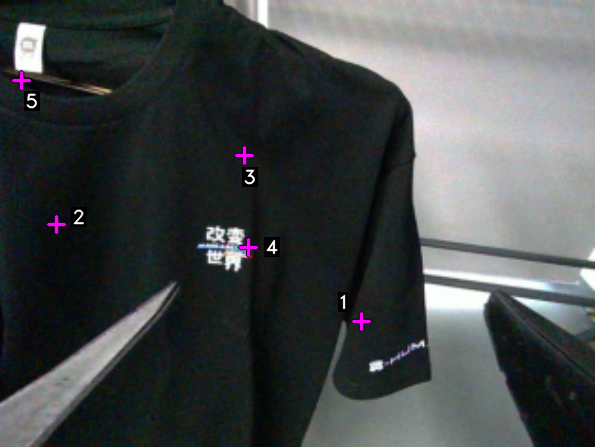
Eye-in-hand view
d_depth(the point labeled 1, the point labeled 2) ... 9.2 cm
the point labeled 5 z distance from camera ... 23.9 cm
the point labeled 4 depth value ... 30.6 cm
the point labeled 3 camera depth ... 27.4 cm
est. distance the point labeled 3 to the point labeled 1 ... 18.4 cm
